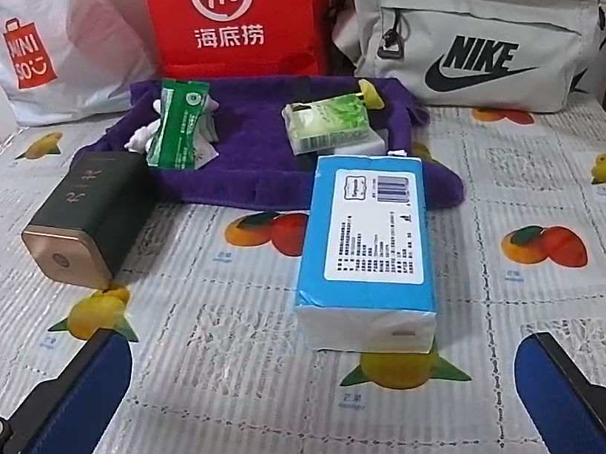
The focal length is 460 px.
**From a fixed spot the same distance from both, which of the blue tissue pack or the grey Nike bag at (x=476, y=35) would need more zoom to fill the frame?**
The blue tissue pack

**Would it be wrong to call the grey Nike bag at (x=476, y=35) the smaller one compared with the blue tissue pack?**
Yes

